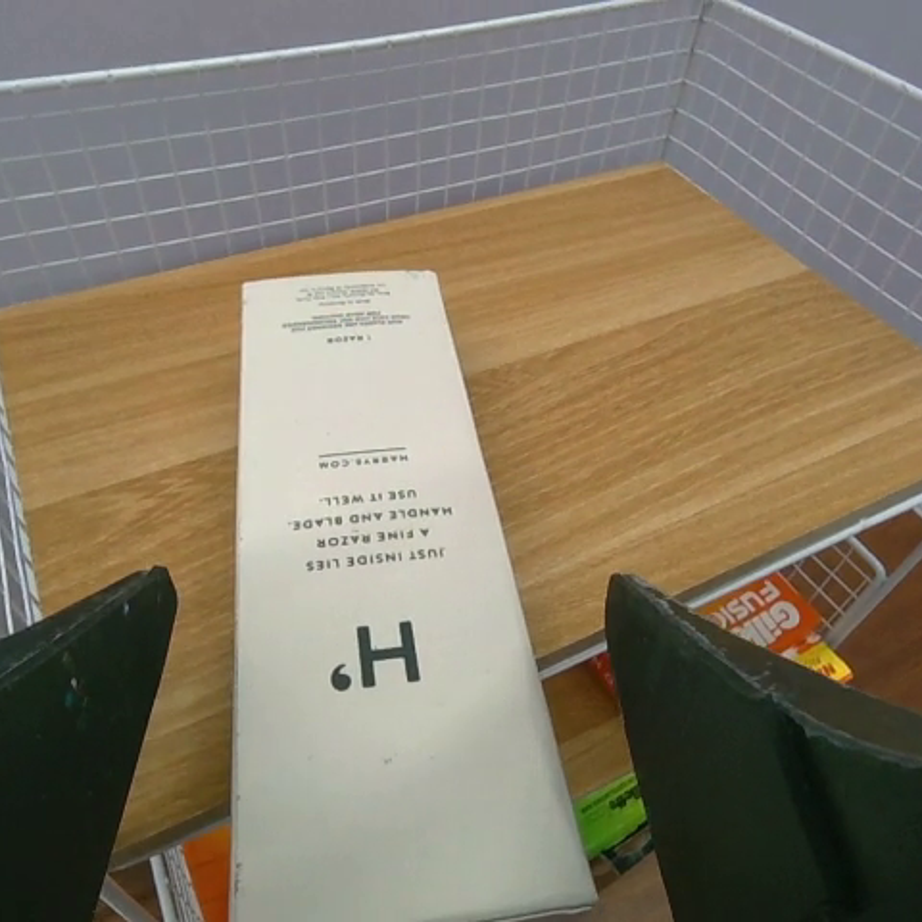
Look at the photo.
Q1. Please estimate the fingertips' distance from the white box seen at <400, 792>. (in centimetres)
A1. roughly 4 centimetres

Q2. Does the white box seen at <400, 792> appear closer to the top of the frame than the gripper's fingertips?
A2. no

